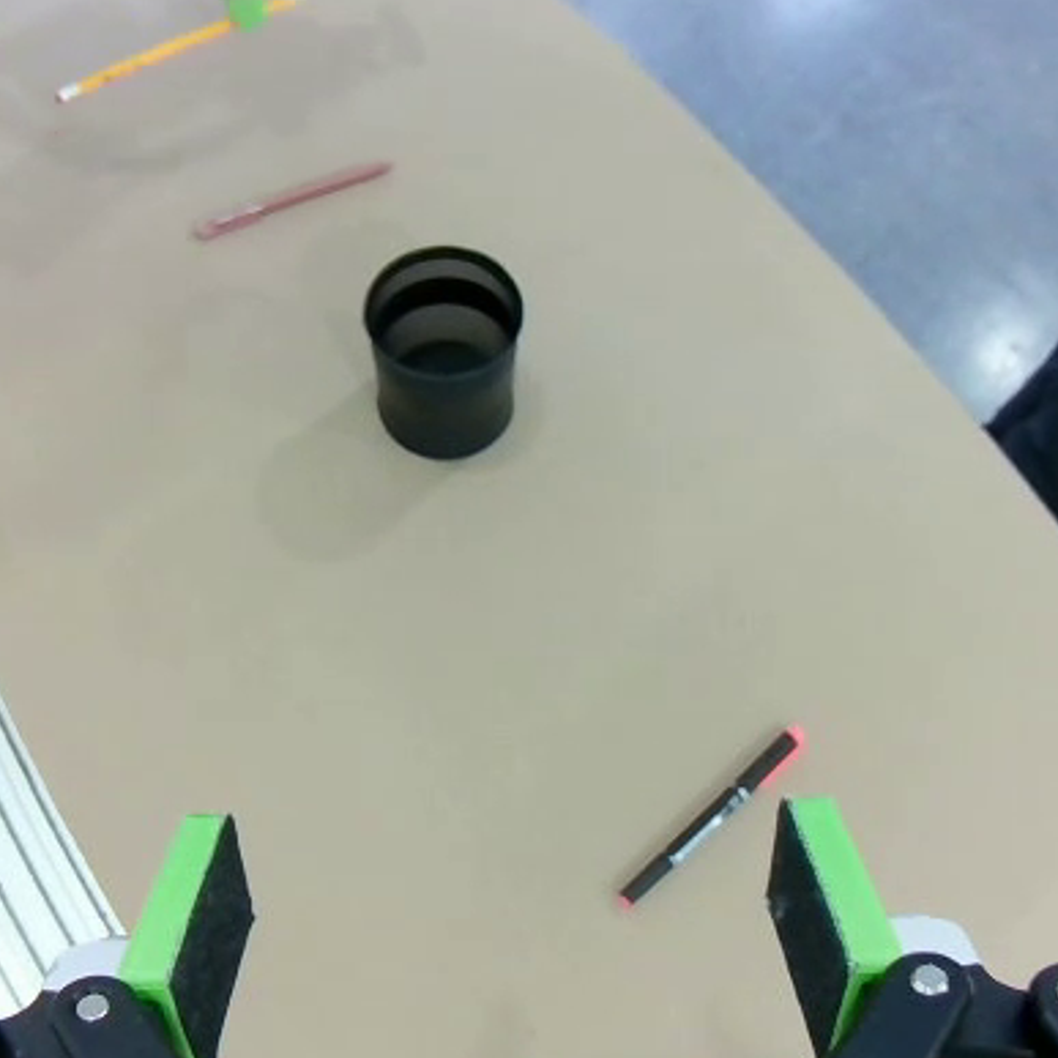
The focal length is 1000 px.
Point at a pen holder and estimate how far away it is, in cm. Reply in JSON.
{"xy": [446, 307], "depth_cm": 54.9}
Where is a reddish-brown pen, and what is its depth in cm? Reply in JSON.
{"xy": [356, 176], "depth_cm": 65.2}
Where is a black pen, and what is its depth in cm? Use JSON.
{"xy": [785, 744], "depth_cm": 52.0}
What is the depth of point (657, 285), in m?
0.629
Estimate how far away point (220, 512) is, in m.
0.567
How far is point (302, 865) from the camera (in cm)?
50.1
